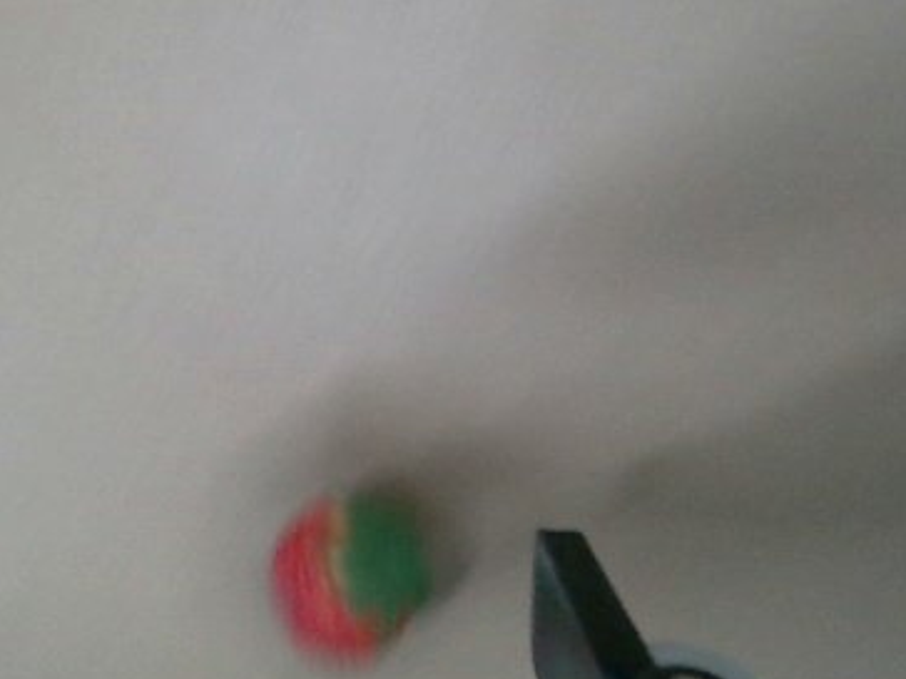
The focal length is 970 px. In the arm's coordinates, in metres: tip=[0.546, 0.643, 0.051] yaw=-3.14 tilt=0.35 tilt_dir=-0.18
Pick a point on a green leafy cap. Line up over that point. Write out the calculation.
Green leafy cap: pixel (387, 555)
Spot straight below the gripper: (352, 453)
Gap right in the image ≈ 0.010 m
Gap up in the image ≈ -0.018 m
Image right, in the arm's axes = (cos(yaw), sin(yaw)) = (cos(-3.14), sin(-3.14)) = (-1.000, -0.002)
Image up, in the arm's axes = (-sin(yaw), cos(yaw)) = (0.002, -1.000)
Move = gap right · image right + gap up · image up = 0.010 · (-1.000, -0.002) + (-0.018) · (0.002, -1.000) = (-0.010, 0.018) m
Goal = tip + move = (0.546, 0.643) + (-0.010, 0.018) = (0.536, 0.661) m
Distance to move = √((-0.010)² + 0.018²) = 0.021 m
Lined up before the move (within 0.02 m)? 0.021 ≥ 0.02, so no
